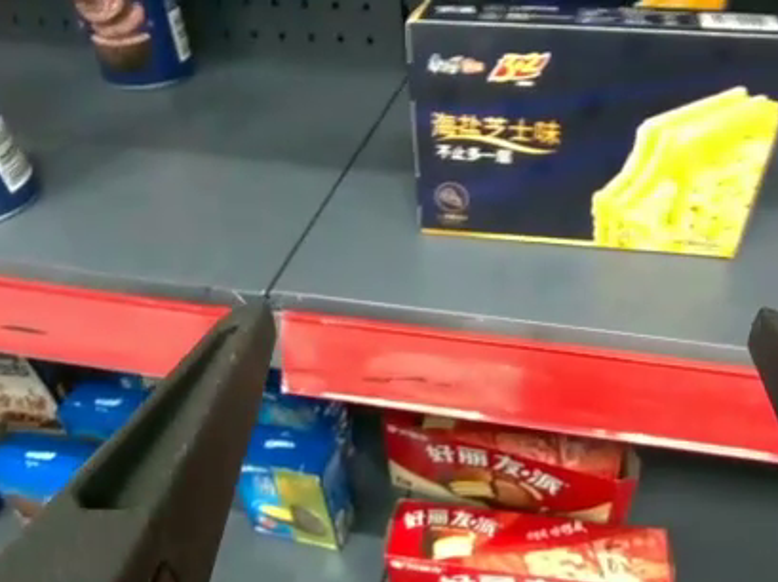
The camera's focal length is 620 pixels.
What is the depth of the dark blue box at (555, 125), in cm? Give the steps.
Actual span ≈ 17.0 cm
Edges: (412, 118), (777, 138)
Span in the image = √((777 - 412)² + (138 - 118)²) = 366 px
Depth = focal length · actual span / span in the image = 620 · 17.0 / 366 = 28.8 cm
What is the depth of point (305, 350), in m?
0.298
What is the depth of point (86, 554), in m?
0.068
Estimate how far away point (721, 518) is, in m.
0.687
